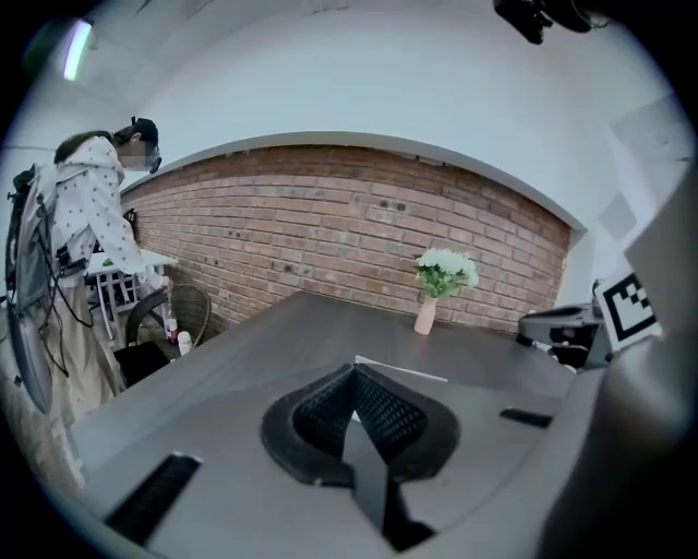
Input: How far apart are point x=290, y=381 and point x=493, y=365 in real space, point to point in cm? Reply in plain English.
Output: Roughly 55.1 cm in a straight line.
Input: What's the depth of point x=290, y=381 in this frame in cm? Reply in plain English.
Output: About 25.3 cm.
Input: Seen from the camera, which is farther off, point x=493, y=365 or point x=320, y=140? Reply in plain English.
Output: Looks like point x=320, y=140.
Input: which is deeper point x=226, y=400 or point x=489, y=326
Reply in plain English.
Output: Point x=489, y=326 is the more distant one.
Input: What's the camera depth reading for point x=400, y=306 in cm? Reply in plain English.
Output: It's 71.1 cm away.
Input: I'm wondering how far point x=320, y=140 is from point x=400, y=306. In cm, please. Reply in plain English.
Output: They're about 80.5 cm apart.
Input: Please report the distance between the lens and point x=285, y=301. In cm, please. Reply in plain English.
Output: 59.1 cm, roughly.
